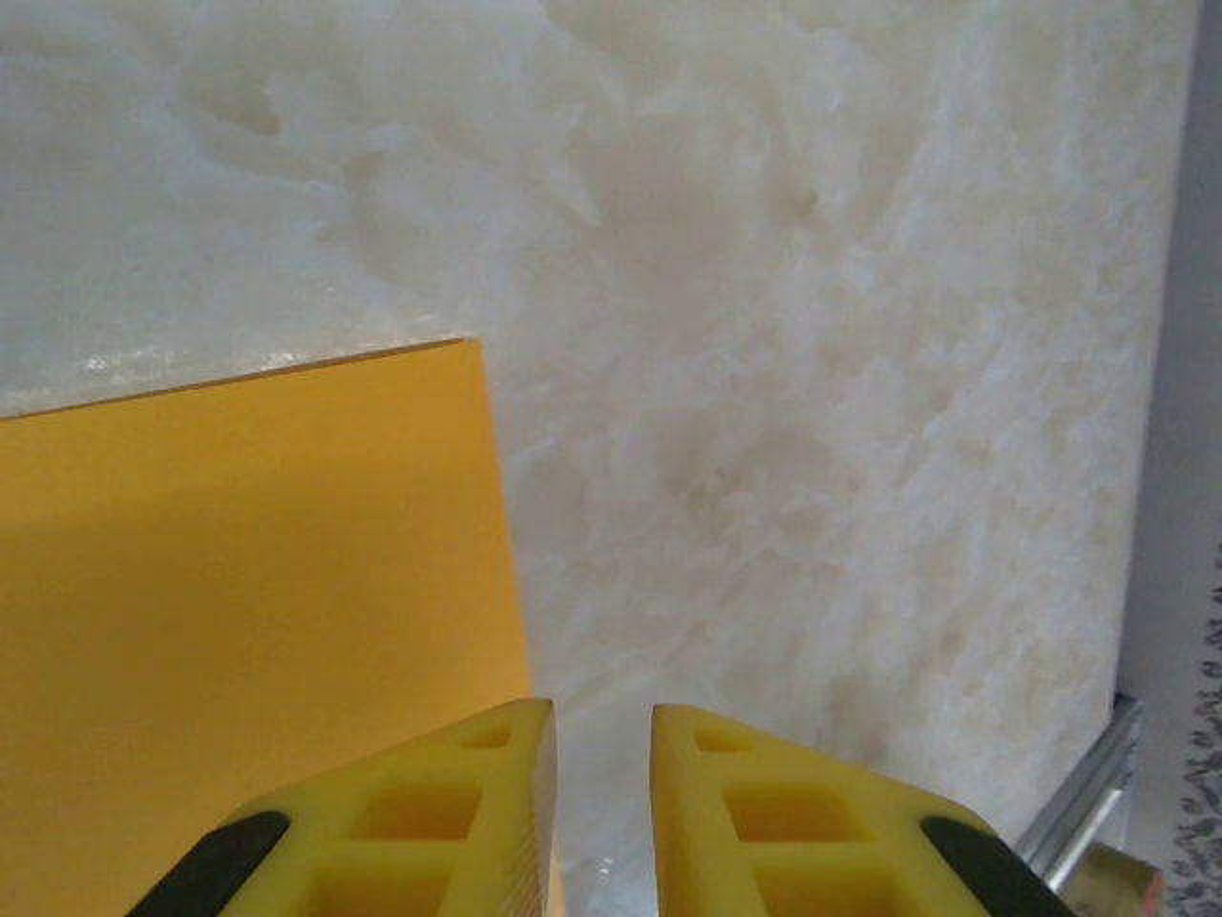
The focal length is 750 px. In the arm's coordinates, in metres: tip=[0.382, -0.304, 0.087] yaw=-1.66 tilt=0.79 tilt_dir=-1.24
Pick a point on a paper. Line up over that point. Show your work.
Paper: at (249, 572)
Going straight down, the gripper lands at: (361, 600)
Error right in the picture ≈ -0.020 m
Error up in the picture ≈ 0.010 m
Picture right, in the arm's axes = (cos(yaw), sin(yaw)) = (cos(-1.66), sin(-1.66)) = (-0.089, -0.996)
Picture up, in the arm's axes = (-sin(yaw), cos(yaw)) = (0.996, -0.089)
Move = error right * picture right + error up * picture up = -0.020 * (-0.089, -0.996) + 0.010 * (0.996, -0.089) = (0.012, 0.019) m
Target = tip + move = (0.382, -0.304) + (0.012, 0.019) = (0.394, -0.285) m
Distance to move = sqrt(0.012^2 + 0.019^2) = 0.022 m
Lined up before the move (within 0.02 m)? 0.022 >= 0.02, so no
